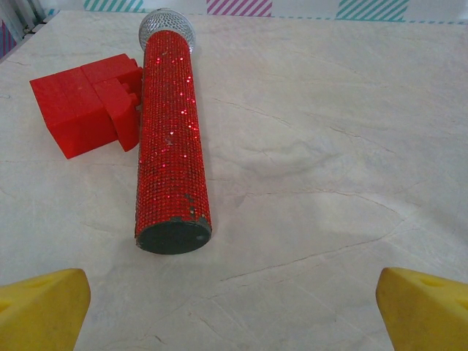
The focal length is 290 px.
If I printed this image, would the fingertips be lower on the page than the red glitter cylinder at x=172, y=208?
yes
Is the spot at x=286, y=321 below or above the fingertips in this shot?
below
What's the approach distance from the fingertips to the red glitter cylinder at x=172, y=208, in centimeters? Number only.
5.1
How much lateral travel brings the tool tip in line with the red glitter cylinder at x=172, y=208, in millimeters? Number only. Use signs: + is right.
-28
